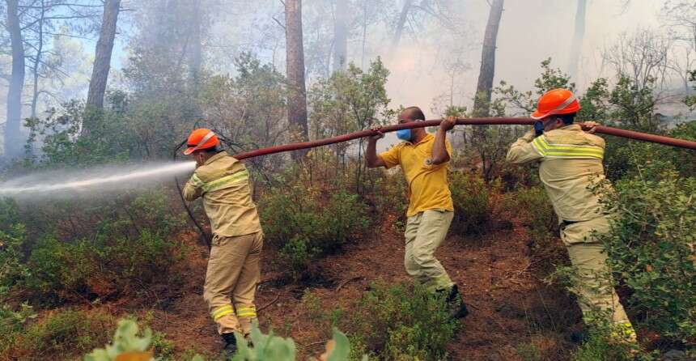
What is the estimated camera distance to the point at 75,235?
21.1 ft

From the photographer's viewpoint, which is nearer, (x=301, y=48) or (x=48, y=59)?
(x=301, y=48)

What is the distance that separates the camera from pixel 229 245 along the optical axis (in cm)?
411

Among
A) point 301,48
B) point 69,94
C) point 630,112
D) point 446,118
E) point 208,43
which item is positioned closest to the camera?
point 446,118

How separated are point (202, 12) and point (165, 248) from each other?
2008cm

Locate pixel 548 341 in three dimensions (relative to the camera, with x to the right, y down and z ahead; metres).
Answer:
(1.56, 1.25, 3.80)

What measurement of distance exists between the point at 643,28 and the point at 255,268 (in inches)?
847

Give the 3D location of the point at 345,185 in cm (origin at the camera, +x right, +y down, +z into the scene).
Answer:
(-4, 8, 727)

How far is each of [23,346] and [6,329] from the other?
0.20 metres

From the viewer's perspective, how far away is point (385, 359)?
12.1ft

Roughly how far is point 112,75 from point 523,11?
2624 cm

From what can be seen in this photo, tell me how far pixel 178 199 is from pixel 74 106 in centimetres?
366

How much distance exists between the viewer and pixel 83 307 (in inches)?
191

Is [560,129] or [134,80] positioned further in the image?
[134,80]

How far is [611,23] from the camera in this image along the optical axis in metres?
24.9

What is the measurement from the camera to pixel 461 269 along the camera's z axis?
18.4ft

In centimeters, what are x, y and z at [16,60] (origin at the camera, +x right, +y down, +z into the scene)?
(-1503, -545, 2216)

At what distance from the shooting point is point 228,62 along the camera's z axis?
30.0m

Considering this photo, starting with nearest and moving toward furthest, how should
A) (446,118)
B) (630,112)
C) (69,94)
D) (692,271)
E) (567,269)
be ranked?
(692,271) → (567,269) → (446,118) → (630,112) → (69,94)

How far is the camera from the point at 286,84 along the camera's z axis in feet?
30.7

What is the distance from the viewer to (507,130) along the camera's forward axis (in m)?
7.40

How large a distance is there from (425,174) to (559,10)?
27.5 meters

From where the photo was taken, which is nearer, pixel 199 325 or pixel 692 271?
pixel 692 271
